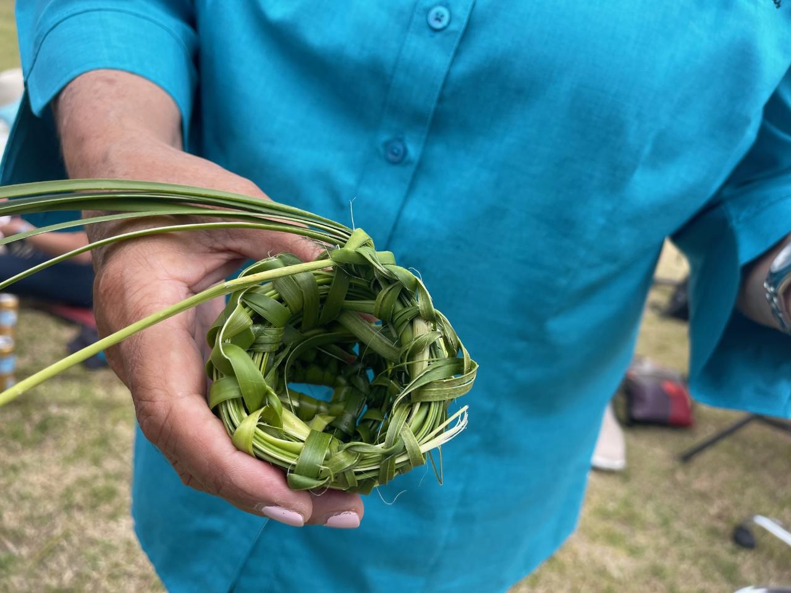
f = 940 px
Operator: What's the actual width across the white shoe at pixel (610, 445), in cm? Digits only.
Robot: 9.3
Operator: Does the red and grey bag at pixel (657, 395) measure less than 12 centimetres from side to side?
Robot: No.
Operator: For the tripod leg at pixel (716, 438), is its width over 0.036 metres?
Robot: No.
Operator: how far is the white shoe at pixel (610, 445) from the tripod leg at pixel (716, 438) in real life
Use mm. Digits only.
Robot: 319
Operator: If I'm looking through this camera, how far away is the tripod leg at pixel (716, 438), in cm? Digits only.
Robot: 288.3
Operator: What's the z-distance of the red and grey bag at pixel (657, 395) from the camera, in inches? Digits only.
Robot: 123.5
